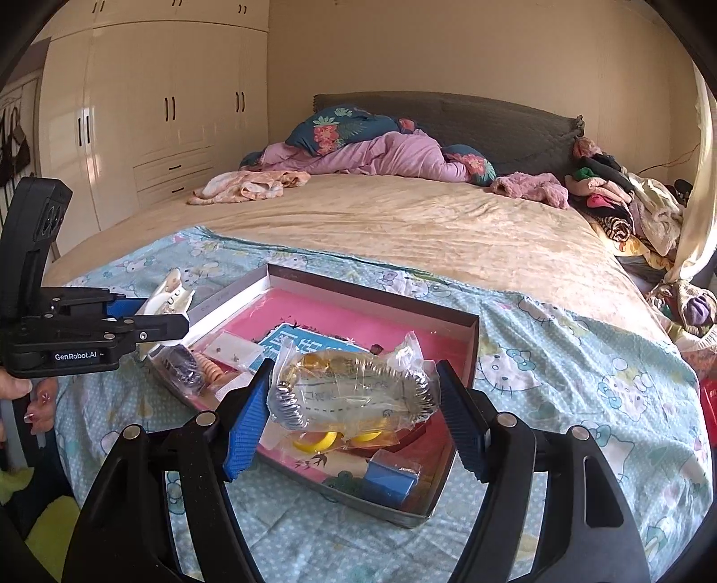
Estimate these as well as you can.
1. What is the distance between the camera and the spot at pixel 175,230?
692 millimeters
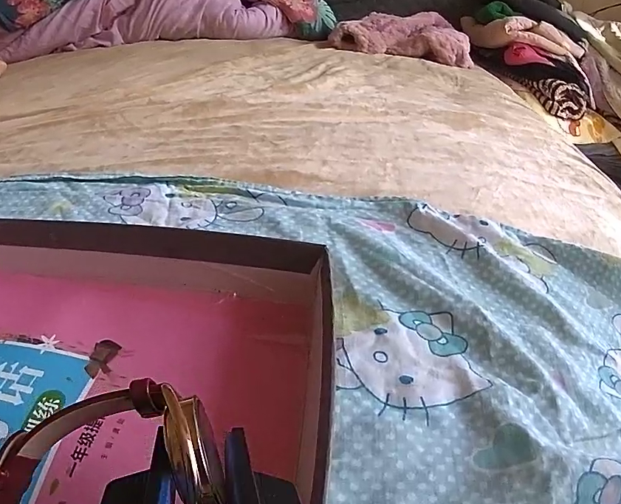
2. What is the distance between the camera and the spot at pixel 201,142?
456 millimeters
